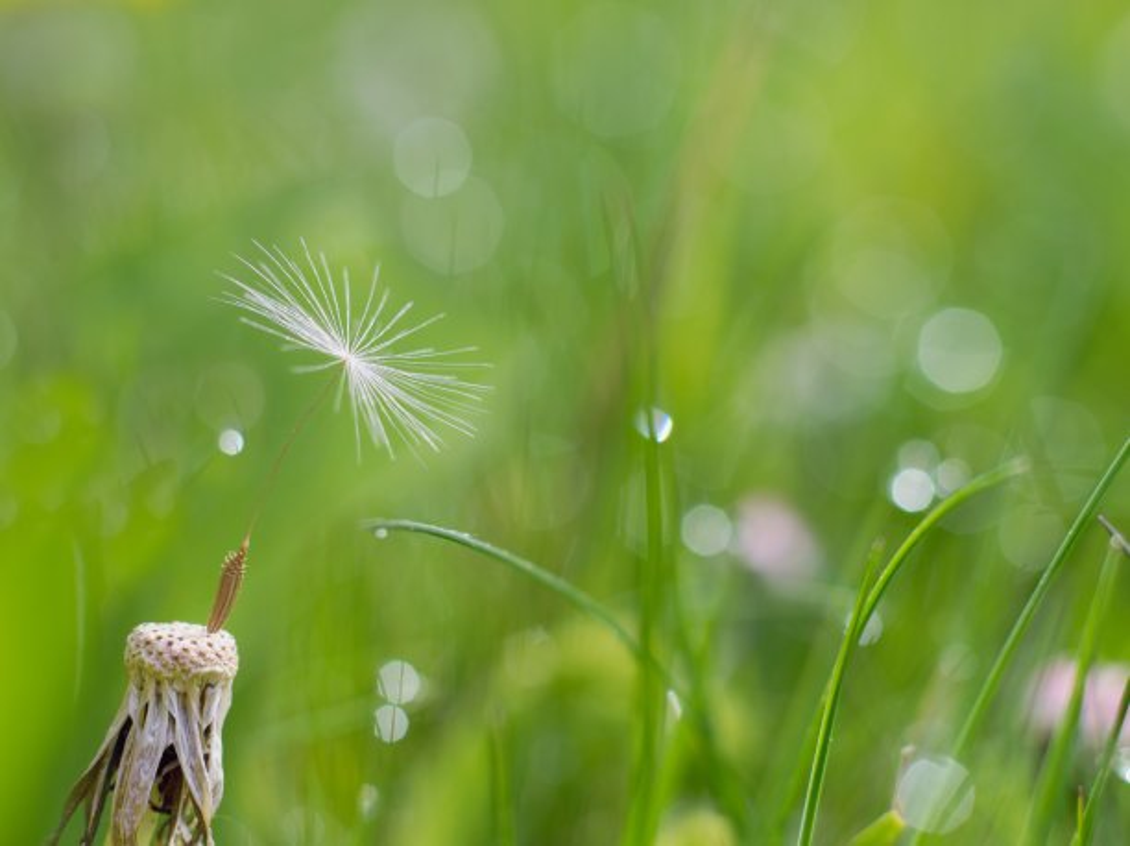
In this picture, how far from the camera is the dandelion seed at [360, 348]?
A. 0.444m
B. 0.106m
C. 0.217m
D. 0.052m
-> B. 0.106m
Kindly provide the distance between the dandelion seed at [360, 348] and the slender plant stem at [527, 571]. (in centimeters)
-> 1.3cm
